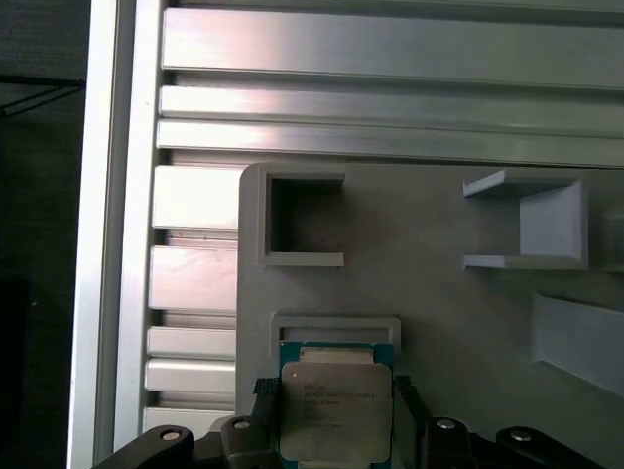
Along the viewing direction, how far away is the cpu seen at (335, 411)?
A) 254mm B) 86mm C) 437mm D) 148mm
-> D
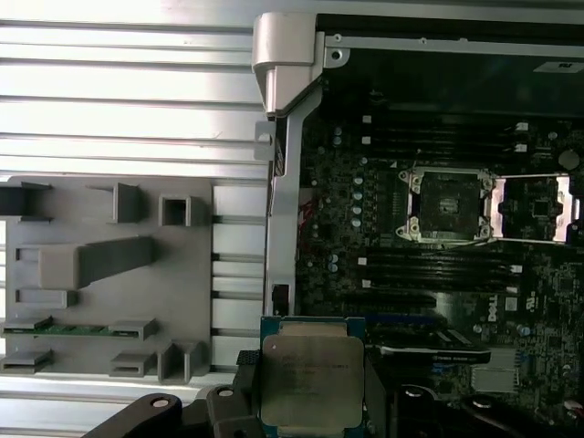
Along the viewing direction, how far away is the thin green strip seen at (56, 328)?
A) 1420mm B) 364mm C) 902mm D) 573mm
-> B
